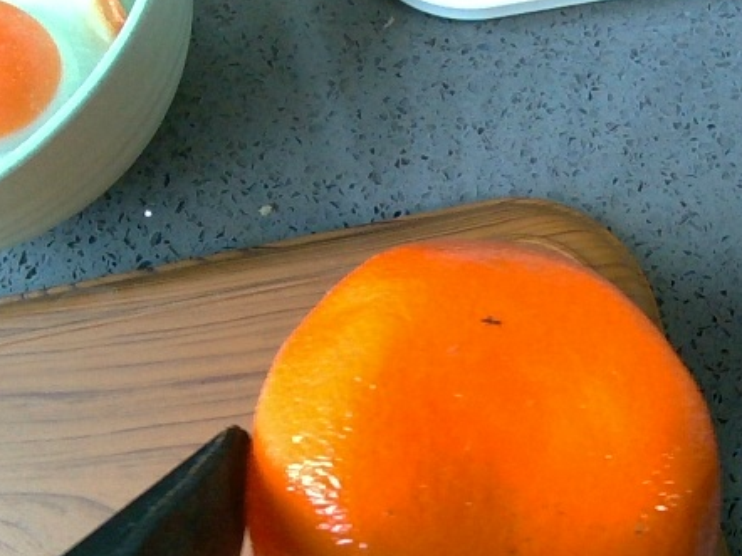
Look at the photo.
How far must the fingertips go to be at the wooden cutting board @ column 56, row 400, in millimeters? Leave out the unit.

110

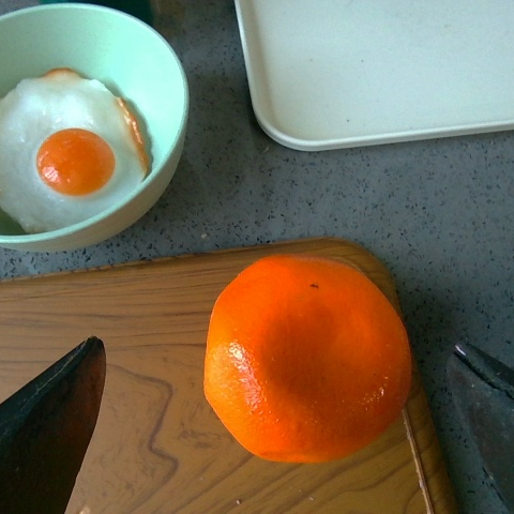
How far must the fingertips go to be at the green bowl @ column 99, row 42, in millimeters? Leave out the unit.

203

